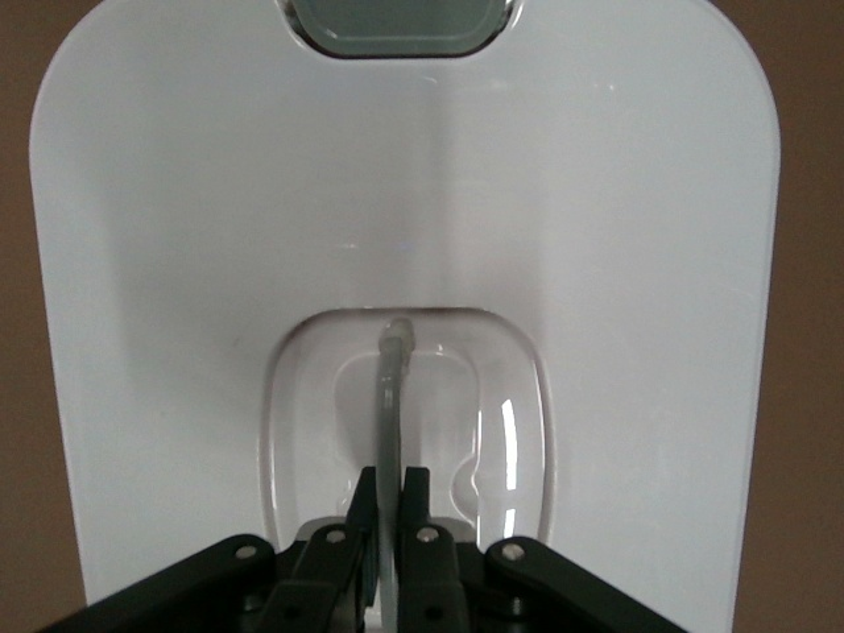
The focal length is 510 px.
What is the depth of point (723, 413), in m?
0.185
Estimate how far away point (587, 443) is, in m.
0.175
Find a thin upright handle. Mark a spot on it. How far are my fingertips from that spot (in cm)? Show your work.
Where the fingertips would meet: pixel (394, 515), depth ≈ 16.4 cm
Thin upright handle: pixel (391, 383), depth ≈ 15.6 cm
Ahead = object depth - fingertip depth = 15.6 - 16.4 = -0.8 cm
Right of the fingertips ≈ 0.0 cm
Down from the fingertips ≈ -4.4 cm
Total distance = sqrt(ahead^2 + right^2 + down^2) = sqrt((-0.8)^2 + 0.0^2 + (-4.4)^2) = 4.5 cm
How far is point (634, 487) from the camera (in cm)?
17.7
